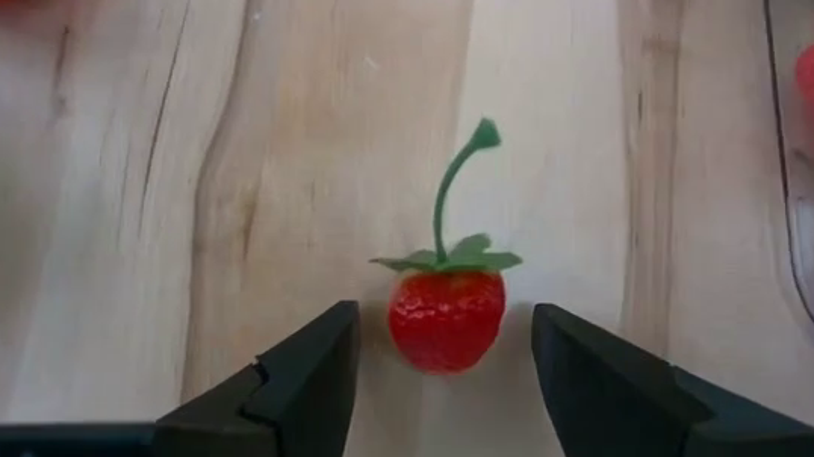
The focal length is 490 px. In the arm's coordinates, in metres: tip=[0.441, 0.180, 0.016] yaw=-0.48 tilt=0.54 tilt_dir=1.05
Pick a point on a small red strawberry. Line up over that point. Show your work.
Small red strawberry: at (445, 320)
Spot straight below the gripper: (447, 323)
Error right in the picture ~ -0.002 m
Error up in the picture ~ 0.000 m
Picture right, in the arm's axes = (cos(yaw), sin(yaw)) = (cos(-0.48), sin(-0.48)) = (0.887, -0.462)
Picture up, in the arm's axes = (-sin(yaw), cos(yaw)) = (0.462, 0.887)
Move = error right * picture right + error up * picture up = -0.002 * (0.887, -0.462) + 0.000 * (0.462, 0.887) = (-0.002, 0.001) m
Goal = tip + move = (0.441, 0.180) + (-0.002, 0.001) = (0.439, 0.181) m
Distance to move = sqrt((-0.002)**2 + 0.001**2) = 0.002 m
Lined up before the move (within 0.02 m)? 0.002 < 0.02, so yes
